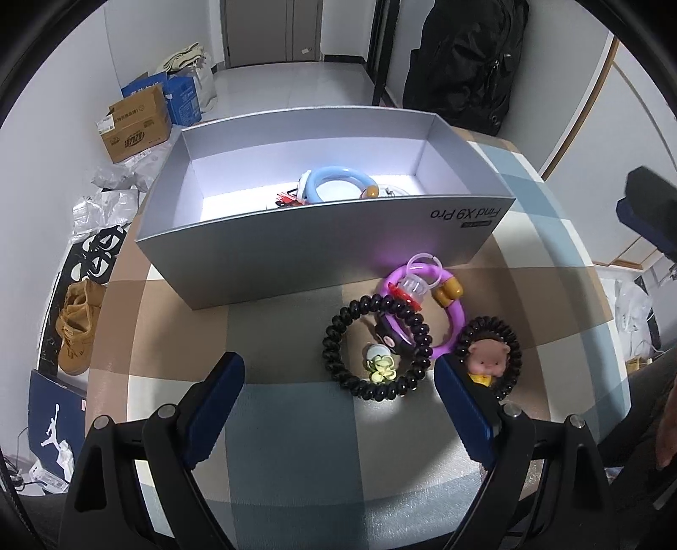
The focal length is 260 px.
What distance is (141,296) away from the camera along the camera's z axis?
0.430ft

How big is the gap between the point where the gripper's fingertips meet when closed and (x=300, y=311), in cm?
3.1

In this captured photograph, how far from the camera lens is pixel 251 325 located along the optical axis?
131 mm

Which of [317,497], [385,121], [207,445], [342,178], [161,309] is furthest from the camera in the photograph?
[342,178]

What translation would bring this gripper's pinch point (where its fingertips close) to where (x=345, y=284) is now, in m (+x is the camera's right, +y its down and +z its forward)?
(0.004, -0.037, 0.017)

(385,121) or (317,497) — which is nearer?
(317,497)

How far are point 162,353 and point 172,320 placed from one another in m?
0.021

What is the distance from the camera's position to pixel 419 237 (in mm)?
123

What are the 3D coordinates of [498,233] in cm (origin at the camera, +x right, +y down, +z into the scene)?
(13.1, -4.5, 18.1)

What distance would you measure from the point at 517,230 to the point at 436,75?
0.390 m

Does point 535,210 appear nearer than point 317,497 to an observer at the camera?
No

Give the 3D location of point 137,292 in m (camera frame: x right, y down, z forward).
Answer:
(-0.129, 0.002, 0.132)

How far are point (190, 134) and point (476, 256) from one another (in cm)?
21.0

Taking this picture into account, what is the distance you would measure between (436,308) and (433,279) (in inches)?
0.74

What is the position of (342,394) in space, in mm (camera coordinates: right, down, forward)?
(2, 51, 118)

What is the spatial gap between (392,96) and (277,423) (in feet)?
4.712

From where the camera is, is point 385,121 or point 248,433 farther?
point 385,121

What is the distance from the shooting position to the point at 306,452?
10.3cm

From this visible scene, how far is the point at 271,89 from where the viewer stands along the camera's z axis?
1218mm

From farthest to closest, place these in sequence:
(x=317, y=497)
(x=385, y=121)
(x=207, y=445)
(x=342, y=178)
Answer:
1. (x=342, y=178)
2. (x=385, y=121)
3. (x=317, y=497)
4. (x=207, y=445)

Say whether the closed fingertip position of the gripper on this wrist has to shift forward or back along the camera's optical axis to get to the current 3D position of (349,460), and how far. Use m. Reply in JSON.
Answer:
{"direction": "back", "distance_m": 0.028}

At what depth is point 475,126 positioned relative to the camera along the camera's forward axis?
0.371m

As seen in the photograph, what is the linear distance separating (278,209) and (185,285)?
6.3cm

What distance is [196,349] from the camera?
0.398 feet

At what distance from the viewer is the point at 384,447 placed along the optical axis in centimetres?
10.6

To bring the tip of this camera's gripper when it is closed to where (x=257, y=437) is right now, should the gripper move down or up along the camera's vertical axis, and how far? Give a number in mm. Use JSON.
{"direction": "down", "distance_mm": 35}

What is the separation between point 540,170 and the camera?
32.4 centimetres
